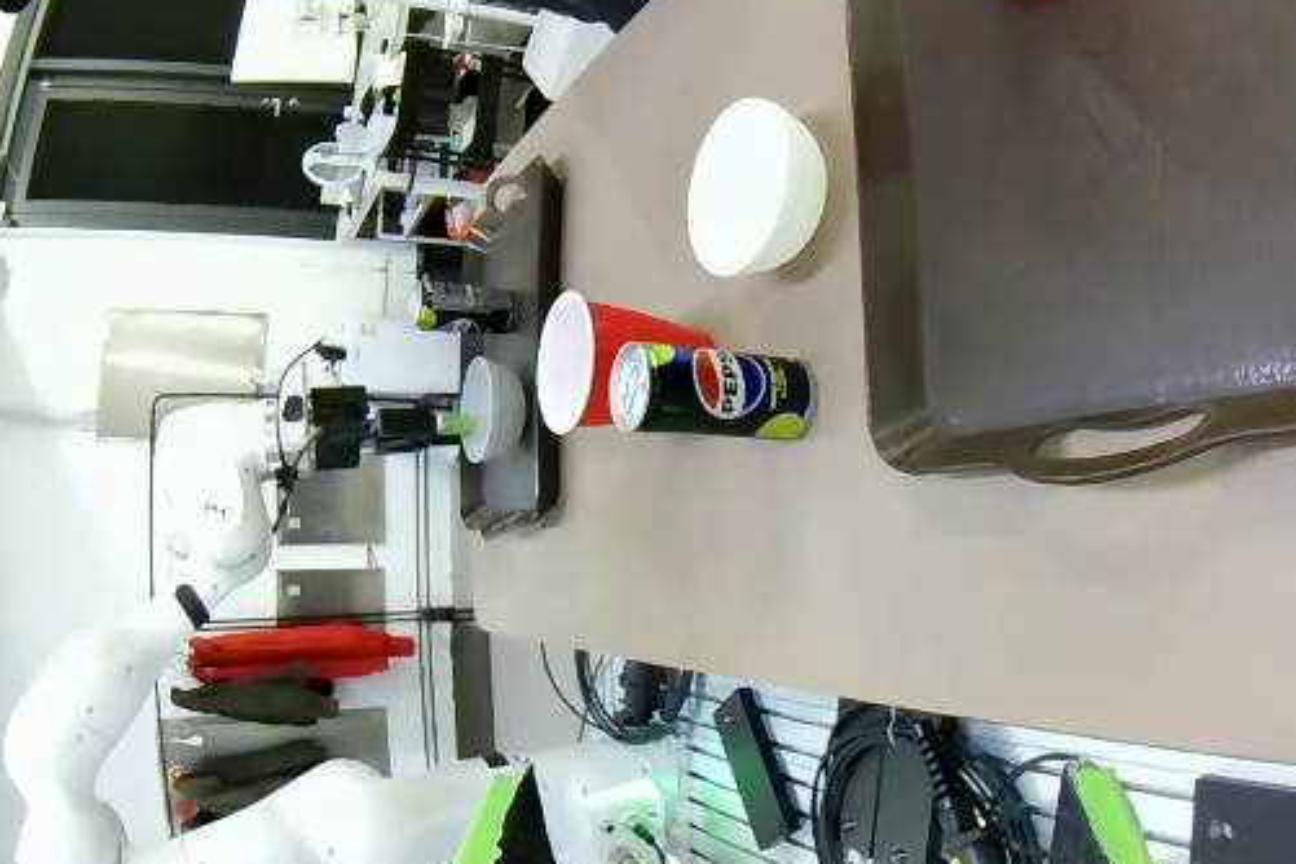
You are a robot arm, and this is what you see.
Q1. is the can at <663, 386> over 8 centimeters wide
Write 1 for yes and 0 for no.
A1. 0

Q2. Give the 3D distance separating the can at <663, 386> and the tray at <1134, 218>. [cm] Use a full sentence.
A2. distance from the can at <663, 386> to the tray at <1134, 218> is roughly 26 centimeters

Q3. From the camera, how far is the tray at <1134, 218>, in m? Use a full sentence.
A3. The tray at <1134, 218> sits 0.37 meters from the camera.

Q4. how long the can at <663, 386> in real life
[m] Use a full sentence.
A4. The actual length of the can at <663, 386> is close to 0.12 meters.

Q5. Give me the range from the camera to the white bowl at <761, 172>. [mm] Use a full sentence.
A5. Measured from the camera, the white bowl at <761, 172> is 529 millimeters away.

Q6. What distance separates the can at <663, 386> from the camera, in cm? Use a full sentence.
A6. The can at <663, 386> appears at a camera distance of 51 centimeters.

